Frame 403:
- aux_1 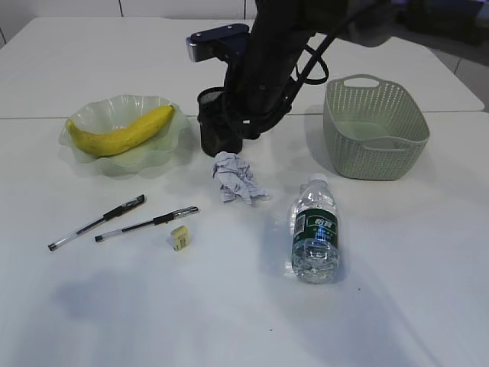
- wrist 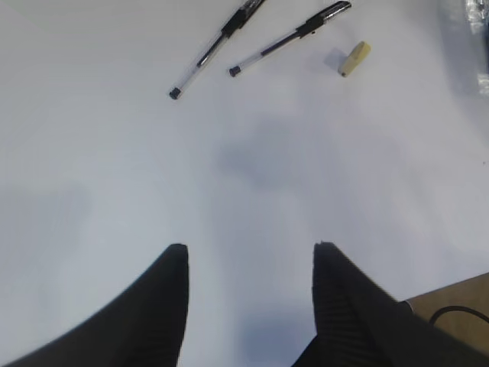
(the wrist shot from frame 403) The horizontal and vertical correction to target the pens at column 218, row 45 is 31 mm to the left and 55 mm up.
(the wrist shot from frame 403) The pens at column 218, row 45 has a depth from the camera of 368 mm.
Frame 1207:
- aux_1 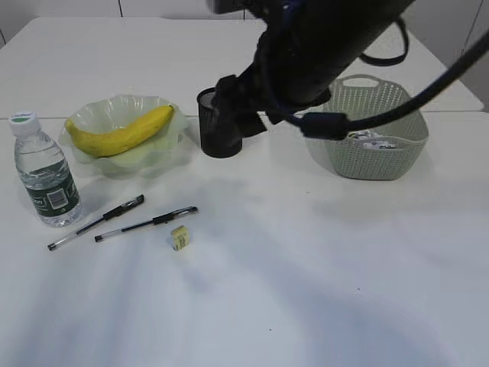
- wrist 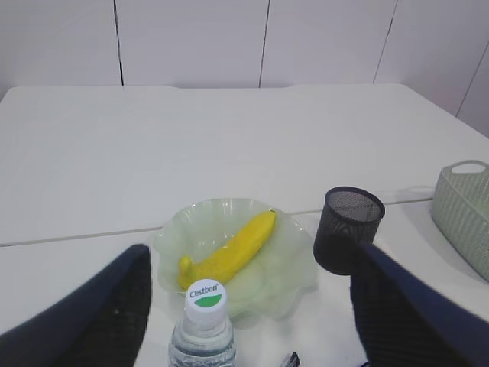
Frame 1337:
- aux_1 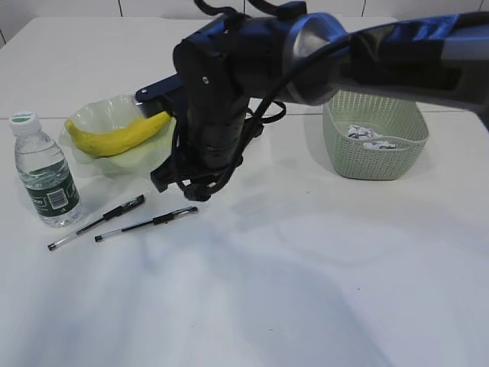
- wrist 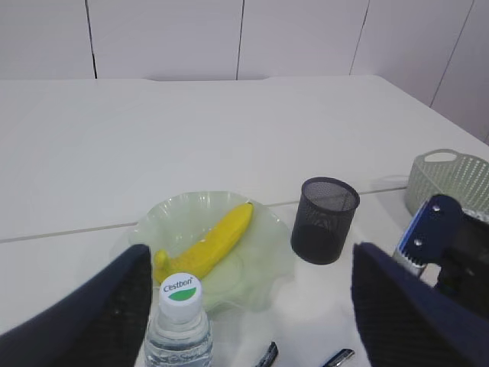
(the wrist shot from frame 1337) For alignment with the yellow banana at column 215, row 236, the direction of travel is left.
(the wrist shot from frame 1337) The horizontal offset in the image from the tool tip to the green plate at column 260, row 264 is 17 mm to the right.
